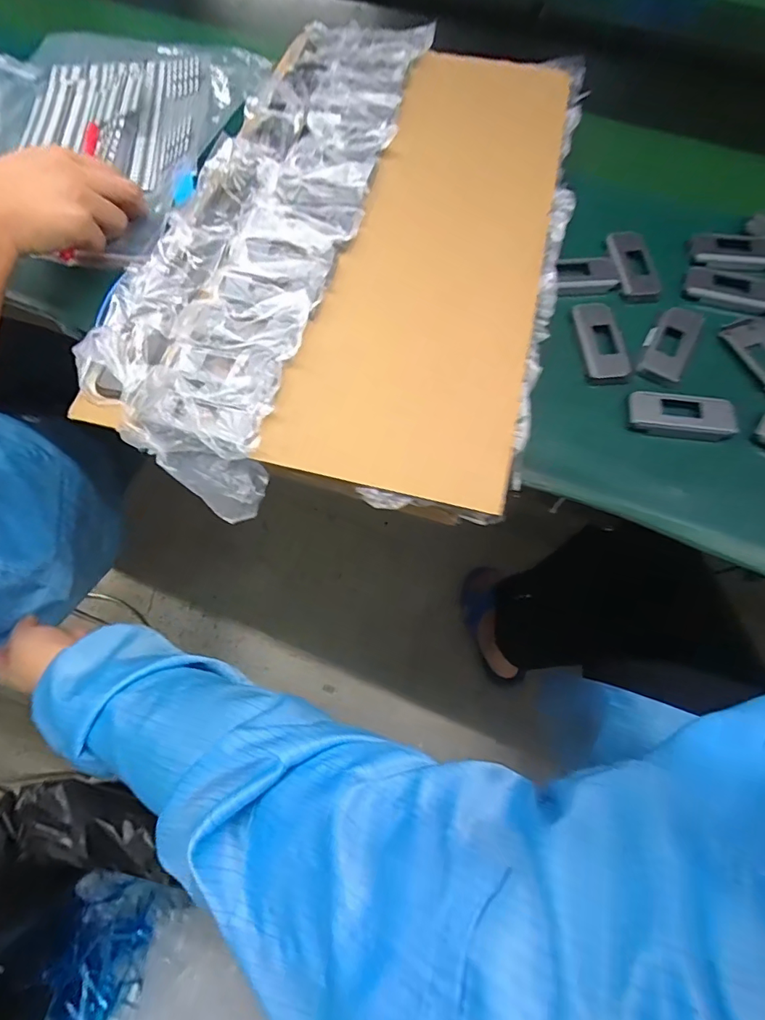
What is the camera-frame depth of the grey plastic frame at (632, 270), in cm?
42.5
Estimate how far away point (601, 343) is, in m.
0.387
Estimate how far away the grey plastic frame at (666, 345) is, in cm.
39.3
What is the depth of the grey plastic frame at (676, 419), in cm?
36.4
